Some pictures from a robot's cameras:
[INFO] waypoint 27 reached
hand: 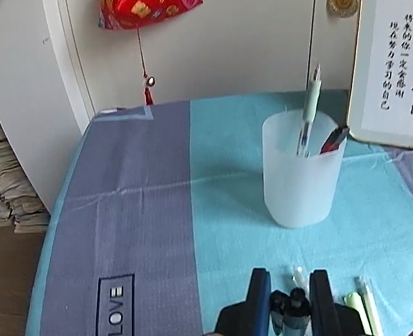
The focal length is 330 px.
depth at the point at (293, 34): 64.5cm.
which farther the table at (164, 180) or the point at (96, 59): The point at (96, 59).
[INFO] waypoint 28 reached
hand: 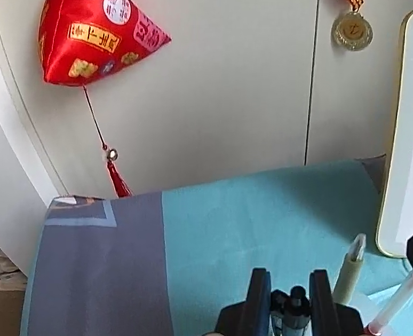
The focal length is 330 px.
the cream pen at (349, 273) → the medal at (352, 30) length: 43.8cm.
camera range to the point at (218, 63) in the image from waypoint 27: 69.8cm.
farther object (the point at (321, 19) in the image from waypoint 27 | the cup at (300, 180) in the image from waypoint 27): The point at (321, 19) in the image from waypoint 27.
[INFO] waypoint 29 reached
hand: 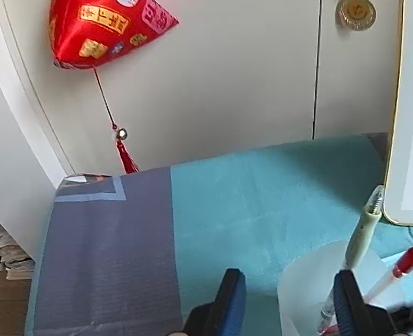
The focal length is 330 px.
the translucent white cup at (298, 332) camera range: 15.7cm.
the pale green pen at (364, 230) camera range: 15.9cm.
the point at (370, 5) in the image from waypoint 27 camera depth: 34.6cm.
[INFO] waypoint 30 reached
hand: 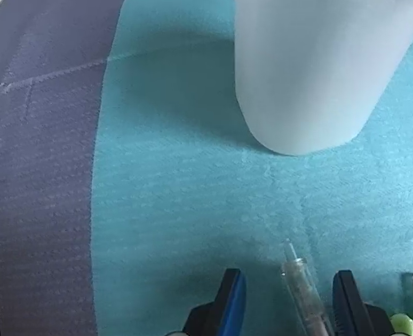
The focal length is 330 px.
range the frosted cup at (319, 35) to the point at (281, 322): 10.8cm.
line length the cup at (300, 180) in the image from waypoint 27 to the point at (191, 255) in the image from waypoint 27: 12.8cm.
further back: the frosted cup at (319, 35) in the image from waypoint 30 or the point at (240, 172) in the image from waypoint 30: The point at (240, 172) in the image from waypoint 30.
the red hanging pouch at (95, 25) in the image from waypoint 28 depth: 34.7cm.
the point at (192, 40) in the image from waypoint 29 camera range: 50.5cm.
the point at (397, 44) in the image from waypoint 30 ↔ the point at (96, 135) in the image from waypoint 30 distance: 15.0cm.
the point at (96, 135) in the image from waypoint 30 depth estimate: 17.4cm.
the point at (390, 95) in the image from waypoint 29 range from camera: 57.1cm.
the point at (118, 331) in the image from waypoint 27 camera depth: 25.9cm.
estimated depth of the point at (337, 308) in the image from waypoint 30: 9.8cm.
